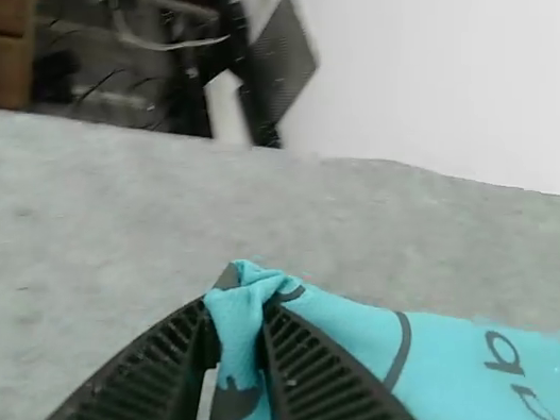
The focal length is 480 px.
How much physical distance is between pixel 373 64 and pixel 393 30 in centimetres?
7.5

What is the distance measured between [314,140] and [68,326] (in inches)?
38.99

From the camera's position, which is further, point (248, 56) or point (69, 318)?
point (248, 56)

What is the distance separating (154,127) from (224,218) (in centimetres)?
112.2

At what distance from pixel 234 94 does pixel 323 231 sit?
3.606 ft

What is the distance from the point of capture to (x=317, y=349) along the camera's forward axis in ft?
0.346

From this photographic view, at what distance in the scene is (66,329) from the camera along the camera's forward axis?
0.255 meters

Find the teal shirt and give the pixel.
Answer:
[439,385]

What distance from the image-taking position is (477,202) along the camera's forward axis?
0.481 metres

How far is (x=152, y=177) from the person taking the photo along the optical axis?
0.328 metres

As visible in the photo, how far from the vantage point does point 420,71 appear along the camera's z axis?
3.036 ft

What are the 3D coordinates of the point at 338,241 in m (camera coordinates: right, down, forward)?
(0.045, 0.024, 0.372)

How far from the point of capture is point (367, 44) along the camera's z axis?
3.494ft

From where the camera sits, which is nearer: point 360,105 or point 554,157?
point 554,157

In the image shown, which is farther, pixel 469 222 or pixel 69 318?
pixel 469 222

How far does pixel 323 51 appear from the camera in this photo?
47.25 inches

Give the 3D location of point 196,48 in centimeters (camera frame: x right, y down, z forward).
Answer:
(-27.5, -52.9, 158.9)

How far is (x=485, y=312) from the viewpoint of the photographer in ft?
1.325
